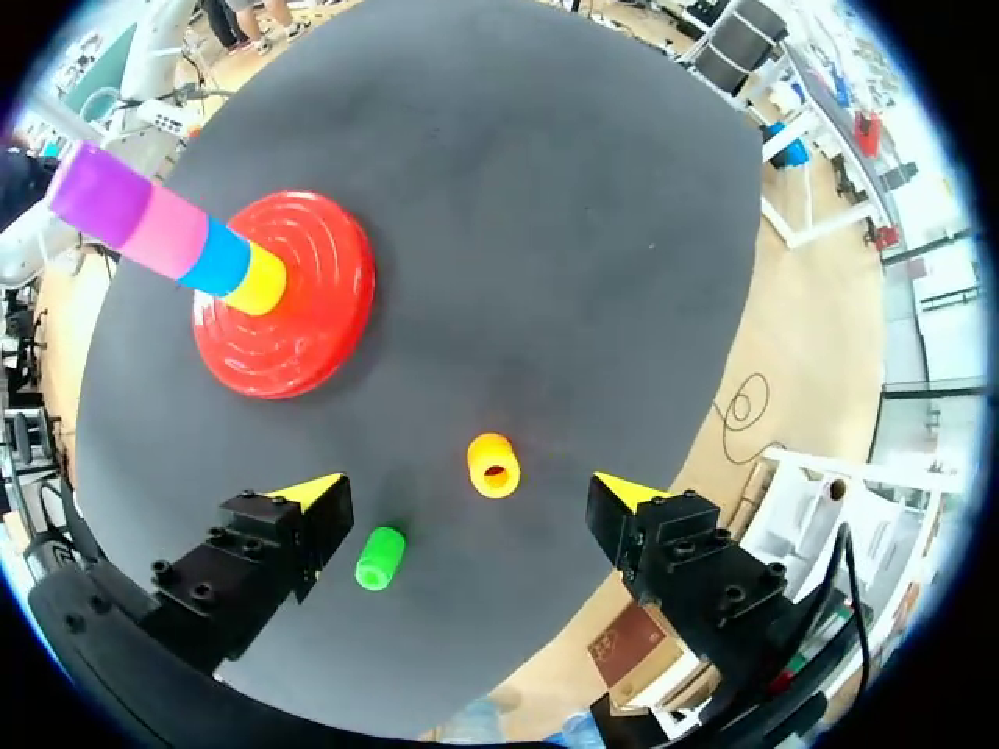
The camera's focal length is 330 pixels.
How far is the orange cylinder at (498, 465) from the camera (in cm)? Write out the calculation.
Physical span ≈ 2.9 cm
Edges: (469, 465), (519, 465)
Span in pixels = 519 − 469 = 50 px
Depth = focal length × physical span / span in pixels = 330 × 2.9 / 50 = 19.1 cm
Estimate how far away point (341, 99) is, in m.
0.242
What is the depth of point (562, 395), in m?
0.237
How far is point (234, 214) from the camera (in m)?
0.234
